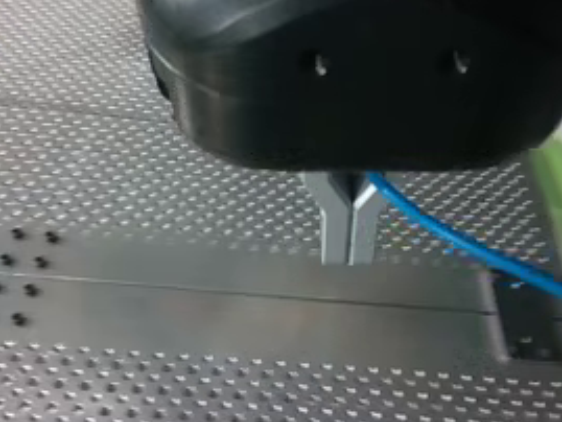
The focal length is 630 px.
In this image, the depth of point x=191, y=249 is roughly 605 mm.
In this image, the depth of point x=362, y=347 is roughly 548 mm.
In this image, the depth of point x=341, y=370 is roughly 530 mm.
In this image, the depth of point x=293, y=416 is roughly 500 mm.
